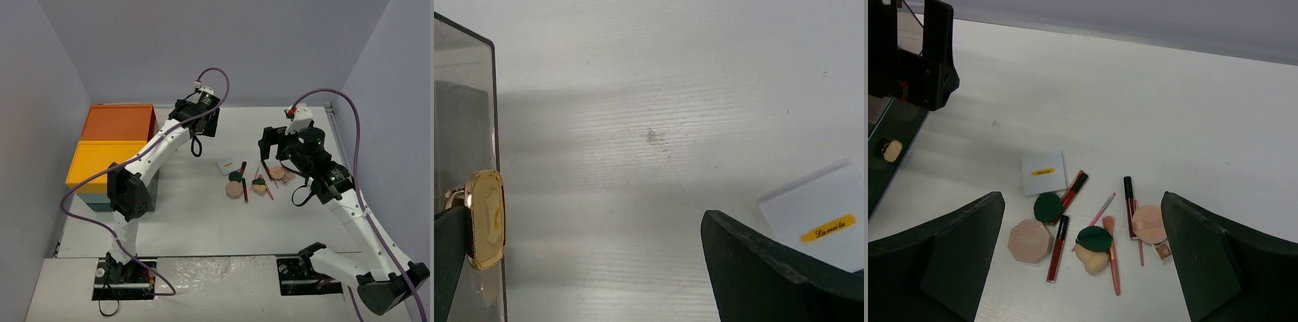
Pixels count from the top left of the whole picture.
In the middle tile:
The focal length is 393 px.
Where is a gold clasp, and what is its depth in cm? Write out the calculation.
Position in the image: (485, 220)
Opposite edges: (473, 174), (477, 269)
Size in pixels = sqrt((477 - 473)**2 + (269 - 174)**2) = 95 px
True size ~ 3.6 cm
Distance from the camera = focal length * true size / size in pixels = 393 * 3.6 / 95 = 14.9 cm
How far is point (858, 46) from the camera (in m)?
0.292
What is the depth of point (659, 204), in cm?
33.5
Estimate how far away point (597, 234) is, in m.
0.350
